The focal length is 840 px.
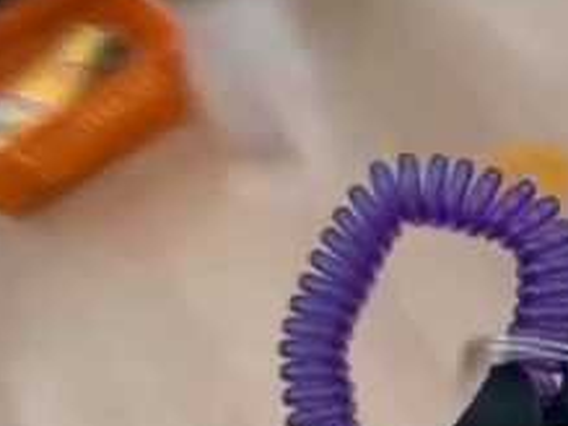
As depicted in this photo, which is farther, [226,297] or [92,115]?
[92,115]

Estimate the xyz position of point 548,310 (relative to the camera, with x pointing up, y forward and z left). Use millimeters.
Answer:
(-13, 109, -36)

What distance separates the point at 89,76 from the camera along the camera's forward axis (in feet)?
1.724

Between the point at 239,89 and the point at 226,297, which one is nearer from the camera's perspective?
the point at 226,297

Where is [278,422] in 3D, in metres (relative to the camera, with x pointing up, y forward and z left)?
(-0.097, 0.397, 0.001)

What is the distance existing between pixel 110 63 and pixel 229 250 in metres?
0.144

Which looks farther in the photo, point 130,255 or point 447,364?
point 130,255

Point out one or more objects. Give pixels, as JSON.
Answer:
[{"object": "small metal ring", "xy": [543, 351]}]

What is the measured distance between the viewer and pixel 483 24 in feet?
1.680

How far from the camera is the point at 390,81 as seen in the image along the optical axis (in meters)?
0.506

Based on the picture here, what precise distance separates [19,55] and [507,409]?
528 millimetres

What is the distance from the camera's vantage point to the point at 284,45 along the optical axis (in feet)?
1.816

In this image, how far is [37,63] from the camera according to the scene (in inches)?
22.05

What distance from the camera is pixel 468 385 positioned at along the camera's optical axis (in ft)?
1.226

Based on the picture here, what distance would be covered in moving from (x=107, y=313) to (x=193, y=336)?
0.053m

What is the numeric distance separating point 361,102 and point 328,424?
0.400 m

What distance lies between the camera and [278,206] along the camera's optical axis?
0.475 meters

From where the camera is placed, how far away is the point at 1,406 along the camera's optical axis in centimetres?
45.4
